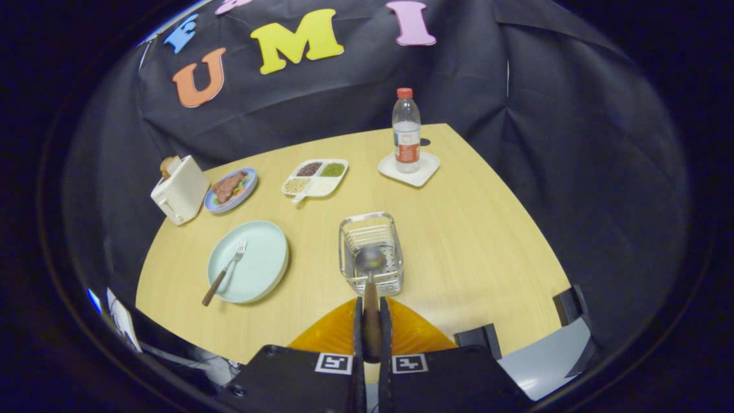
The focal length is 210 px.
Operator: Can you tell how far the spot at (541, 299) is from the camera?
Robot: about 20.9 cm
Operator: Can you tell how far the pale green plate @ (262, 258) is from the camera?
Robot: about 37.0 cm
Operator: Can you tell how far the fork @ (225, 271) is from the camera?
Robot: about 33.1 cm
Operator: Can you tell how far the light wooden worktop @ (471, 242) is from the camera?
Robot: about 33.1 cm
Operator: Can you tell how far the white divided dish @ (316, 176) is from the camera?
Robot: about 53.6 cm
Operator: Can you tell how far the white coaster @ (417, 178) is from the camera?
Robot: about 46.7 cm
